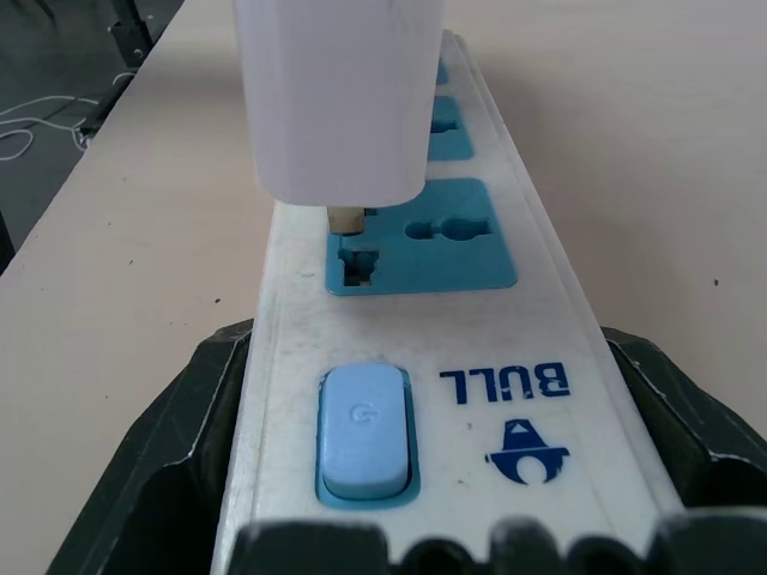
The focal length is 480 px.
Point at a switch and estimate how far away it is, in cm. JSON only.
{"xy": [363, 419], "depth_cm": 6.3}
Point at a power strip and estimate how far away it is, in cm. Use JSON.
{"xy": [529, 425], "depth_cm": 6.4}
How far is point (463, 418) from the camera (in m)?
0.065
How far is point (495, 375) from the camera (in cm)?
6.8
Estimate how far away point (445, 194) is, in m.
0.096
